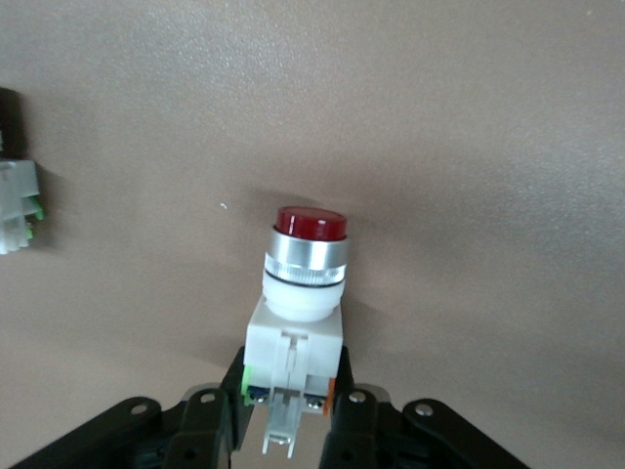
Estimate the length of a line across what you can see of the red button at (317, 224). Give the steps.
Real size ≈ 2.2 cm
Edge pixels: (277, 220), (346, 227)
Apparent size = √((346 - 277)² + (227 - 220)²) = 69 px
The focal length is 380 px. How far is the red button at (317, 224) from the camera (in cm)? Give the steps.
Distance = focal length × real size / apparent size = 380 × 2.2 / 69 = 12.1 cm
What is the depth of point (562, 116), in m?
0.130
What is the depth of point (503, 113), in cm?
13.1
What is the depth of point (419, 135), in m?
0.136
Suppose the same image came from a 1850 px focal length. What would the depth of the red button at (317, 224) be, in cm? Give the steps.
Distance = focal length × real size / apparent size = 1850 × 2.2 / 69 = 59.0 cm
